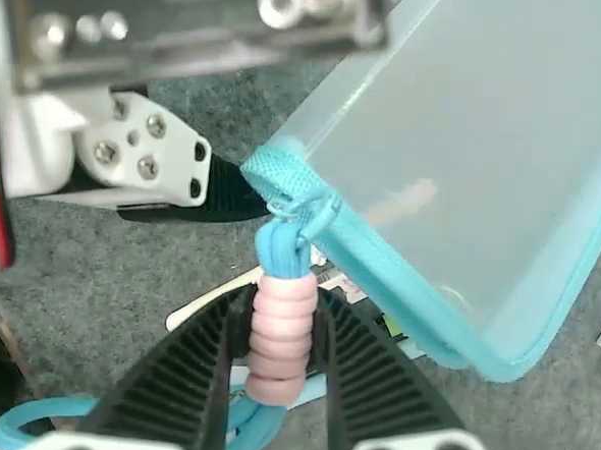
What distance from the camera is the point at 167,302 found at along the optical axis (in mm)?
223

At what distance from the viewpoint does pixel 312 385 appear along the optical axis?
232mm

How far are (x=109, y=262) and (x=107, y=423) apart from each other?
150mm

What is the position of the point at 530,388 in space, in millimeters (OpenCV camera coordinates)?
(126, 89, 248)

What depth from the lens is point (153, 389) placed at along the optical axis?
8.9cm

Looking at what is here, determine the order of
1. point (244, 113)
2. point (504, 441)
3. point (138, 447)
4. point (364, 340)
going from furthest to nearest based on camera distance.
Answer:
point (504, 441), point (244, 113), point (364, 340), point (138, 447)

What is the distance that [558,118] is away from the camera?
0.722 feet

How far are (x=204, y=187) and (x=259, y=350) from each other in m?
0.056

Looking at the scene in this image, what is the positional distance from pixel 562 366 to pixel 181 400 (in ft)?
0.774

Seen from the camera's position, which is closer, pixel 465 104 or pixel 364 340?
pixel 364 340

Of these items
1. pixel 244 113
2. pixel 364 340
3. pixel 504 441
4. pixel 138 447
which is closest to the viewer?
pixel 138 447

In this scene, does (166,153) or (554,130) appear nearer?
(166,153)

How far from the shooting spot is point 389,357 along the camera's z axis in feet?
0.325

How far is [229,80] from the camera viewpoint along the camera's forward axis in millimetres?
206

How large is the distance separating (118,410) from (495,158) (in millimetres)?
196

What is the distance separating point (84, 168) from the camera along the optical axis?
0.099 metres

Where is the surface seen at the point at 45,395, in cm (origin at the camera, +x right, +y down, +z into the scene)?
(-12.3, 8.2, 22.5)

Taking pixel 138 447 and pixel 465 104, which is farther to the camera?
pixel 465 104

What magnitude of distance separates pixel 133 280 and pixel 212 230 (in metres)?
0.044

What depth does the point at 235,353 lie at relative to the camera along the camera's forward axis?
0.113 metres

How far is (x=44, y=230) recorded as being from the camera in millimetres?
211

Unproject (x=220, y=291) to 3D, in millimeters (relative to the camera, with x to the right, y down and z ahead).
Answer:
(-39, 32, 223)

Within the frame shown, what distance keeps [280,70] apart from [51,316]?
0.156 m
